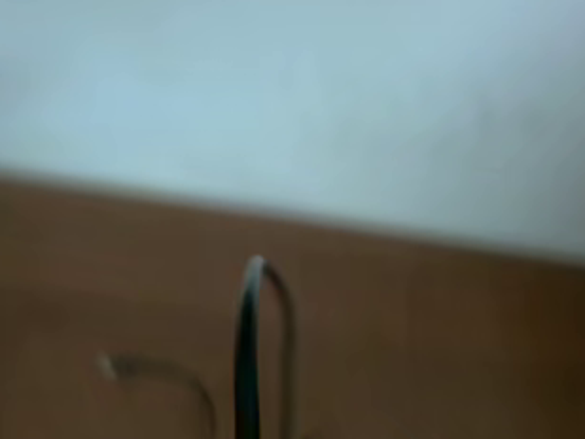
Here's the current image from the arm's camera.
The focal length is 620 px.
Q1. What depth does the camera see the surface at [184, 197] at?
A1. 734 millimeters

Q2. Find the depth of the surface at [532, 385].
A2. 651 millimeters

Q3. Between the surface at [50, 106] and the surface at [555, 0], which is at greater depth?
A3. the surface at [50, 106]

Q4. What's the depth of the surface at [332, 82] in this frame?
A4. 599 millimeters

Q5. The surface at [89, 332] is how far from the camera?
A5. 609 millimeters

Q6. So how far away from us is the surface at [46, 154] in this picture?
A6. 692 millimeters

Q7. In the actual world, the surface at [184, 197] is how far from the surface at [89, 332]?
A7. 203 millimeters

